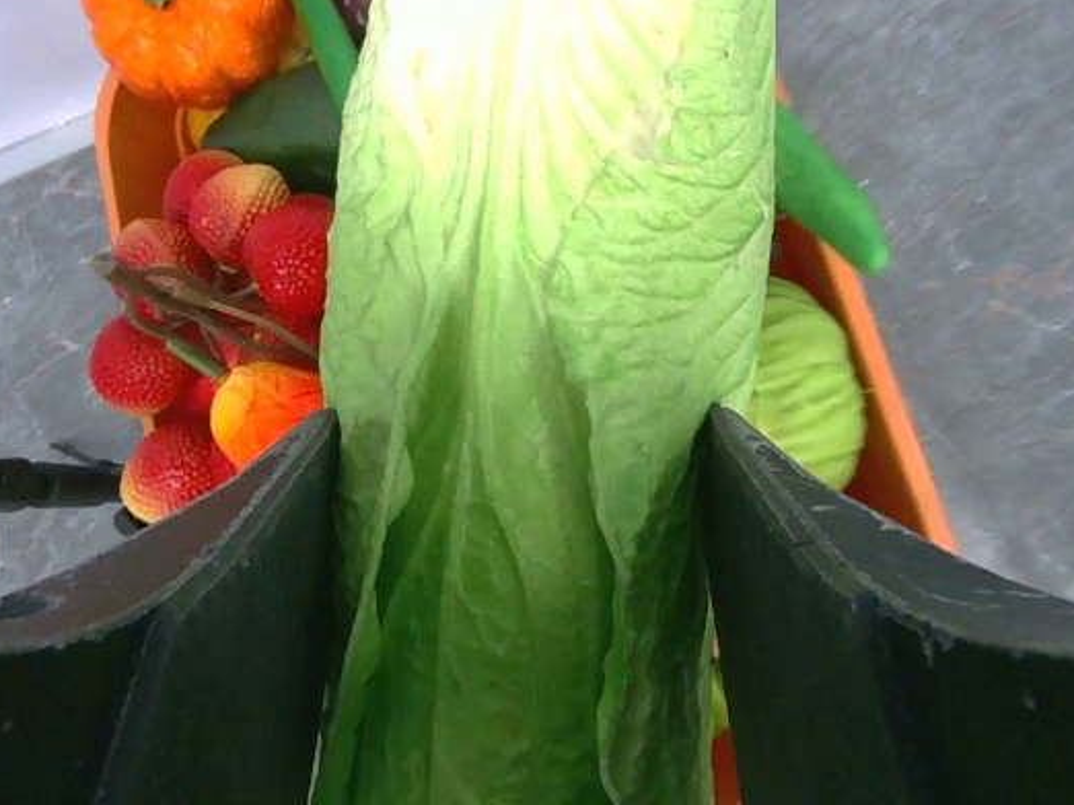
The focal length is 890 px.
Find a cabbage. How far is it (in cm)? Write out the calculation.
Location: (550, 239)
Edge pixels: (328, 307), (760, 313)
Size in the image = sqrt((760 - 328)**2 + (313 - 307)**2) = 432 px
Actual size ~ 6.9 cm
Distance from the camera = focal length * actual size / size in the image = 890 * 6.9 / 432 = 14.2 cm
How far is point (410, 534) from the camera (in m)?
0.13
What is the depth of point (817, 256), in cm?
32.6
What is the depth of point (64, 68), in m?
0.54
